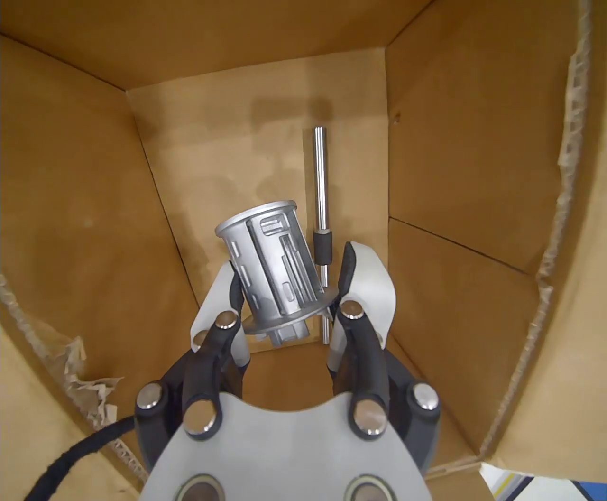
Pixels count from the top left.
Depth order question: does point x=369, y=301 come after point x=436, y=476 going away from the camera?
no
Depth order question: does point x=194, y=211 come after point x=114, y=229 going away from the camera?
yes
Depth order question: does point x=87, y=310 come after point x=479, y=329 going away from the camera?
no
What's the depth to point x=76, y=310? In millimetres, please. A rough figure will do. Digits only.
107
